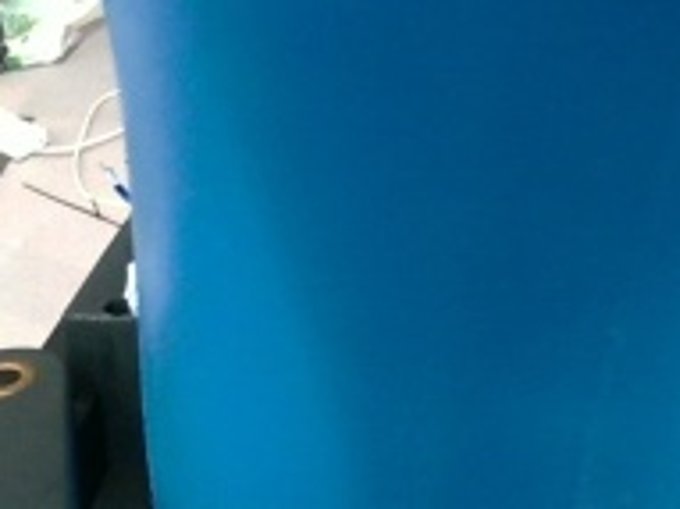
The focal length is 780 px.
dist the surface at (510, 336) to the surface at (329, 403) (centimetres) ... 1.3
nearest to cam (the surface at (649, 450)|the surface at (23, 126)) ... surface at (649, 450)
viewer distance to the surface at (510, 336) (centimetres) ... 4.9
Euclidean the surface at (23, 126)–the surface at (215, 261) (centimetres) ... 193.5
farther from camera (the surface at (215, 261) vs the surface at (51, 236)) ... surface at (51, 236)
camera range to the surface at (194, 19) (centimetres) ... 4.3
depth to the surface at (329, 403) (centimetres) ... 5.4
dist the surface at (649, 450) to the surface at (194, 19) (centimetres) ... 4.1
